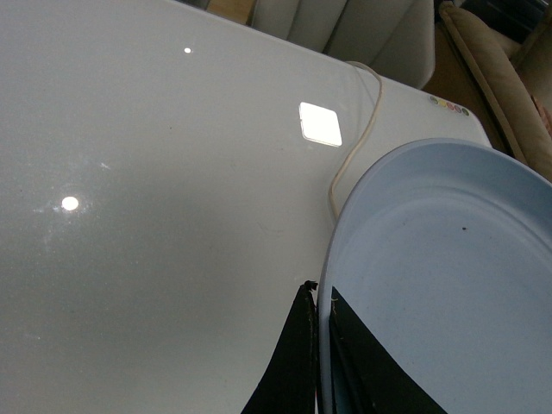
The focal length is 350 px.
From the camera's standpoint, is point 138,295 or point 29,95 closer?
point 138,295

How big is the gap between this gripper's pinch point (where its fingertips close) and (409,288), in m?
0.05

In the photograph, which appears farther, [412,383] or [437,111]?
[437,111]

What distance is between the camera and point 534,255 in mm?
170

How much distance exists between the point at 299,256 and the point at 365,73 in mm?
456

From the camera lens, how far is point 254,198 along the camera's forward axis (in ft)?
1.43

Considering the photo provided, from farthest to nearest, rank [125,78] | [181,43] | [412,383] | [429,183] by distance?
[181,43]
[125,78]
[429,183]
[412,383]

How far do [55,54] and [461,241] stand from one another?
18.80 inches

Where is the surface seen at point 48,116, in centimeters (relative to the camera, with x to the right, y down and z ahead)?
(-24.7, -10.4, 37.0)

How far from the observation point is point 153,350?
1.017 ft

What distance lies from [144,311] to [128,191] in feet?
0.43

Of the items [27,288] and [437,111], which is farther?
[437,111]

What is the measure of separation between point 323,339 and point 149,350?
0.27 metres

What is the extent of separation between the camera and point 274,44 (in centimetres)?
61.3

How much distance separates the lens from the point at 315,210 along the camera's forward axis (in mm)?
472

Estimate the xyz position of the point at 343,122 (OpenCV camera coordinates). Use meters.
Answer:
(0.115, -0.153, 0.590)

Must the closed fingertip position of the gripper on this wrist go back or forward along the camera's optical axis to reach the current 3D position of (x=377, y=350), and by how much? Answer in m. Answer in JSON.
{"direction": "back", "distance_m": 0.029}

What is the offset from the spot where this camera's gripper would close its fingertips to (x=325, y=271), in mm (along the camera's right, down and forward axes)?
(5, -5, -6)

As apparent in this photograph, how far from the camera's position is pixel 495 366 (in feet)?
0.42

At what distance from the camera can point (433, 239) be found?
149mm

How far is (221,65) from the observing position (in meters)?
0.53

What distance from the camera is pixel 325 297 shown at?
8.7cm

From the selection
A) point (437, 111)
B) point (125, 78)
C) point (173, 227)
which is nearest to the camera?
point (173, 227)

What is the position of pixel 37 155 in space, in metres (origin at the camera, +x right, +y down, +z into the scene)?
(-0.241, -0.057, 0.345)

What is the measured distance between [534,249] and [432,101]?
694 millimetres

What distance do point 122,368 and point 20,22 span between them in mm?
418

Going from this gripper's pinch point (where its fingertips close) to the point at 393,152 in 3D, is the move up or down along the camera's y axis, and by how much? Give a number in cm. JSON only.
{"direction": "up", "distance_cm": 4.3}
